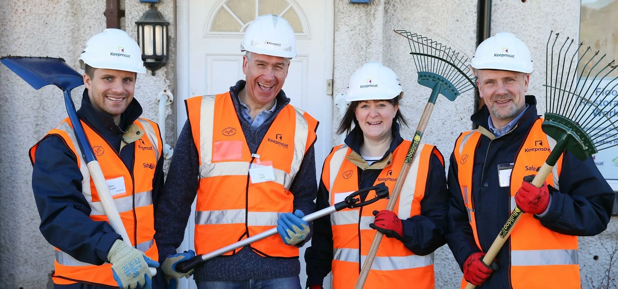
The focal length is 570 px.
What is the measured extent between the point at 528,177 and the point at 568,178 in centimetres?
20

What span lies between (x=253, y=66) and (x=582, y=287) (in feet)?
11.4

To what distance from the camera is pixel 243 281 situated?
9.72 ft

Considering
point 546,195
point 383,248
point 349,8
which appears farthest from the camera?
point 349,8

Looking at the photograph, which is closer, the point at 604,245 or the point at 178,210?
the point at 178,210

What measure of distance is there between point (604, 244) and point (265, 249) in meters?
3.25

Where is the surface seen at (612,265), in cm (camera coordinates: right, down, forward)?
(253, 101, 479)

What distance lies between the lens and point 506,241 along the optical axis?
9.16ft

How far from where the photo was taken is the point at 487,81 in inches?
118

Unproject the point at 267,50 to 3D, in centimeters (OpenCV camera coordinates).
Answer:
(-23, -51, 312)

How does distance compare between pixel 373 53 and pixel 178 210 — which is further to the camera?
pixel 373 53

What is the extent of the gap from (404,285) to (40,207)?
1.82 m

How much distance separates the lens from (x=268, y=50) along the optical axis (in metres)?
3.12

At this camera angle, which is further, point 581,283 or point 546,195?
point 581,283

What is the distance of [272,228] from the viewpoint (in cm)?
301

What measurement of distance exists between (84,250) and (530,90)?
12.0 feet

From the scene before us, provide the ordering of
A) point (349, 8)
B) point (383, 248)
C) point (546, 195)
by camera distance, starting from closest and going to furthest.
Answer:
point (546, 195) < point (383, 248) < point (349, 8)

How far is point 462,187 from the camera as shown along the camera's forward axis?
3.02 meters

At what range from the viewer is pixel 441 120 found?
4.59 meters

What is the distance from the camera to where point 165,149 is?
4277 mm

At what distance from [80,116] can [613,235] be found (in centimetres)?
424

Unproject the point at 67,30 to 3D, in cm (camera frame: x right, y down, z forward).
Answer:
(-187, -88, 445)

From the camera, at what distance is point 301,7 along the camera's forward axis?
4.50m
